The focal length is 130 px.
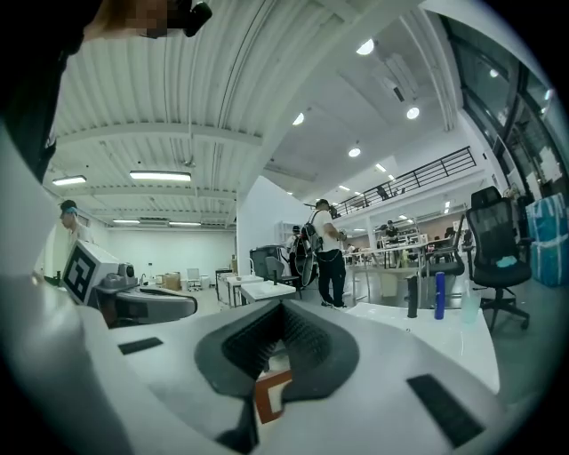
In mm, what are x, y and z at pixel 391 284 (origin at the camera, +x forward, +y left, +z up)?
(1585, -1562, -768)

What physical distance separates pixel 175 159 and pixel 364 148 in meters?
7.049

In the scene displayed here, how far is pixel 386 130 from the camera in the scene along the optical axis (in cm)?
387.4

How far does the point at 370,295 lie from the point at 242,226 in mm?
2781

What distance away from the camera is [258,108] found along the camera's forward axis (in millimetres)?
1284

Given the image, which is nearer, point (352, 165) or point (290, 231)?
point (290, 231)

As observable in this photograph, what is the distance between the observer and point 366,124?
3.852 metres

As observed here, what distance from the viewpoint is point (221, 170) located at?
92.19 inches

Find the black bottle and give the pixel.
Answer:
[411,297]

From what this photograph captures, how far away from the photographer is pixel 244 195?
9.683ft

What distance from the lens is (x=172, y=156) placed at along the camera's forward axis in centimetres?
169.9

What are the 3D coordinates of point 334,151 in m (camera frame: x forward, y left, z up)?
(5.431, -2.305, 3.718)

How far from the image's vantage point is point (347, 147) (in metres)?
5.136

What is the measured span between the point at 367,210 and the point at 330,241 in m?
4.912

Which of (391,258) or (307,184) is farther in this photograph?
(307,184)

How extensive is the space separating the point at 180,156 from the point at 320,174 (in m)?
6.980

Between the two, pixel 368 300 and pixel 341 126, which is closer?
pixel 368 300

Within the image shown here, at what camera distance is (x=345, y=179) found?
651.8cm
